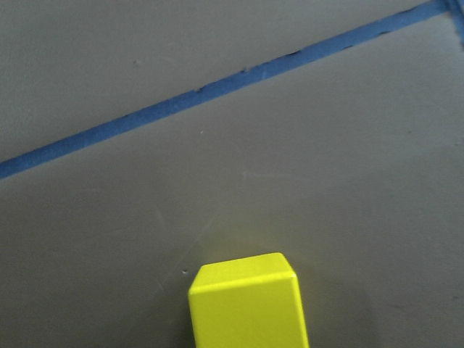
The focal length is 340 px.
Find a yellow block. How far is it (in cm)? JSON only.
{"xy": [246, 305], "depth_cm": 15.0}
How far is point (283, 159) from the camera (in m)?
0.20
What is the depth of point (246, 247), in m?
0.20
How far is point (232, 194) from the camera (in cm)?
20.0
